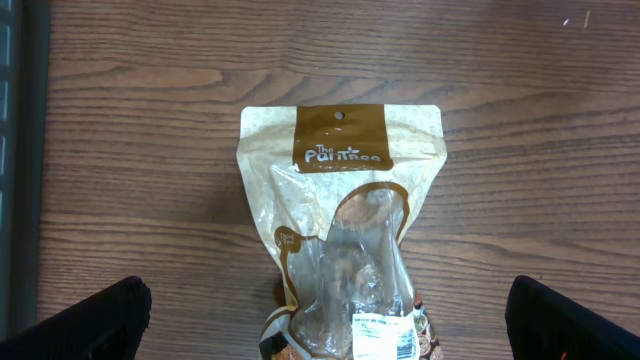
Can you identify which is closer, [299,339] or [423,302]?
[299,339]

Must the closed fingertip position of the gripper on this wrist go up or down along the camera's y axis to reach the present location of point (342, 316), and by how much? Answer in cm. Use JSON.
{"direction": "down", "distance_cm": 6.3}

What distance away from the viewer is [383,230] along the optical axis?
23.2 centimetres

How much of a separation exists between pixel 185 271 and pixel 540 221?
0.944 feet

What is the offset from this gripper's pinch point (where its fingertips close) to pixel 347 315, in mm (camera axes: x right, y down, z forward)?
(20, 63, 136)

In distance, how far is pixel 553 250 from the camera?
0.26 metres

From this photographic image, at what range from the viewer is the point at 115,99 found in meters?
0.26

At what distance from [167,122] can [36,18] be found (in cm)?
13.1

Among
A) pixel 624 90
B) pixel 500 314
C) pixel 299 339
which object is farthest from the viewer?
pixel 624 90

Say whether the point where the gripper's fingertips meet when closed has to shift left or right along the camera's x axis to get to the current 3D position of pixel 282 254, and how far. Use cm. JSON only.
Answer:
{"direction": "left", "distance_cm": 2.8}

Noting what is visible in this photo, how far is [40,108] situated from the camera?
25.8 centimetres

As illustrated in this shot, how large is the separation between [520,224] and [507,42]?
5.75 inches

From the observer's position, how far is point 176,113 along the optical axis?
10.20 inches

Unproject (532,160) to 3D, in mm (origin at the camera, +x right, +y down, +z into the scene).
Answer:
(169, -16, 258)

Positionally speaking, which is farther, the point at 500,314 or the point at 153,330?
the point at 153,330

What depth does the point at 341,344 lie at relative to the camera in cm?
23.1

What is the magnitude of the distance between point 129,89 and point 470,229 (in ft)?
0.97

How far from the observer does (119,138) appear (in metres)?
0.26

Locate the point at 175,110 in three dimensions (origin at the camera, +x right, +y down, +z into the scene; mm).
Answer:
(-116, -56, 259)

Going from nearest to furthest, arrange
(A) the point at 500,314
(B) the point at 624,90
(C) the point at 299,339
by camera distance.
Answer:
(A) the point at 500,314 < (C) the point at 299,339 < (B) the point at 624,90

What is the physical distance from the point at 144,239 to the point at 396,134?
0.706 ft

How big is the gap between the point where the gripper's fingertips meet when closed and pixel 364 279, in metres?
0.14

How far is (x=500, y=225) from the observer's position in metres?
0.26

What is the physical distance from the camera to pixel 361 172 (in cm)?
22.3

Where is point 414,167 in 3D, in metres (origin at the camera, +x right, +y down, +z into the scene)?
(0.066, -0.009, 0.230)

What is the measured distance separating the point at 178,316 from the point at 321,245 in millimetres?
135

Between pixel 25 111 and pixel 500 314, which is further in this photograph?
pixel 25 111
